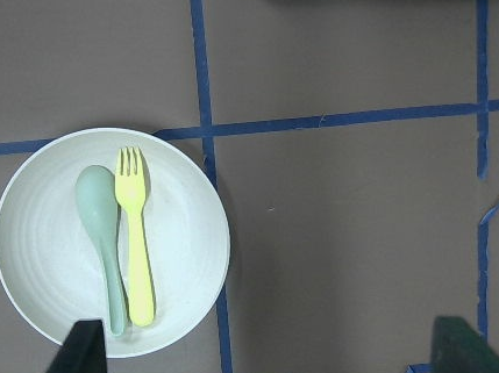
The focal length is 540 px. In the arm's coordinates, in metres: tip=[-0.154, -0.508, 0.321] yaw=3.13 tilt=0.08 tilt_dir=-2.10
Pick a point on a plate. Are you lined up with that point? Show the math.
Plate: pixel (184, 239)
Going straight down, the gripper lands at: (234, 197)
Error right in the image ~ -0.046 m
Error up in the image ~ -0.037 m
Image right, in the arm's axes = (cos(yaw), sin(yaw)) = (cos(3.13), sin(3.13)) = (-1.000, 0.012)
Image up, in the arm's axes = (-sin(yaw), cos(yaw)) = (-0.012, -1.000)
Move = error right * image right + error up * image up = -0.046 * (-1.000, 0.012) + (-0.037) * (-0.012, -1.000) = (0.046, 0.036) m
Goal = tip + move = (-0.154, -0.508) + (0.046, 0.036) = (-0.108, -0.472) m
Length of the move = sqrt(0.046**2 + 0.036**2) = 0.058 m
Lined up (within 0.02 m)? 0.058 >= 0.02, so no
